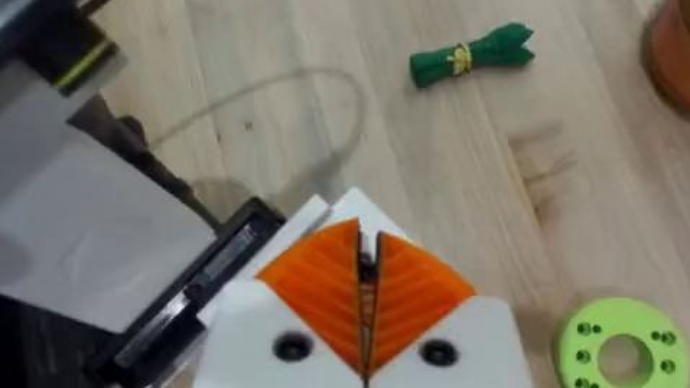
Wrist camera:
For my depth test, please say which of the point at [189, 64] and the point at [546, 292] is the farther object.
The point at [189, 64]
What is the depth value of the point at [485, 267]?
Roughly 16.0 in
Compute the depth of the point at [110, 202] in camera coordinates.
Roughly 7.3 in
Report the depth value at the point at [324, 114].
Roughly 17.5 in
